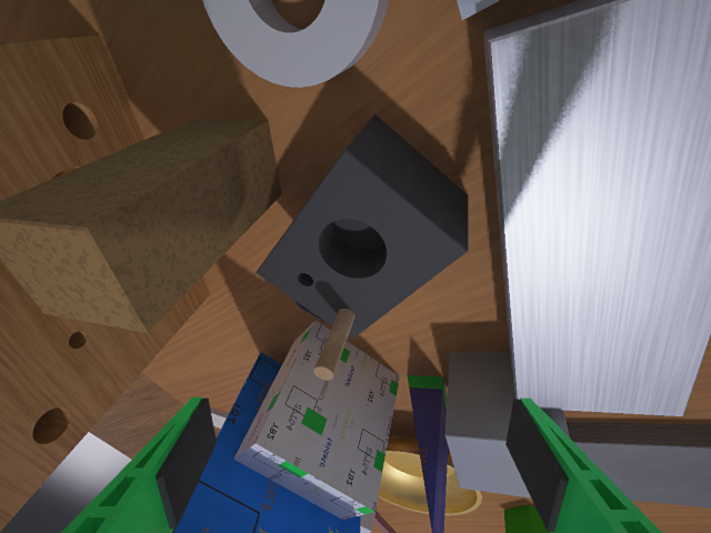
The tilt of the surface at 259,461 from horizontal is 0°.
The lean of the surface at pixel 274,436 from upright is 0°.
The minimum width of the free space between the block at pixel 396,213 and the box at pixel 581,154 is 1.3 centimetres.
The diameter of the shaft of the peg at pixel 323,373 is 0.8 centimetres.
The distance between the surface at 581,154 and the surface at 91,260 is 14.7 centimetres.
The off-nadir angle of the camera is 39°.
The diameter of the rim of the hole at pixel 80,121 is 1.6 centimetres.
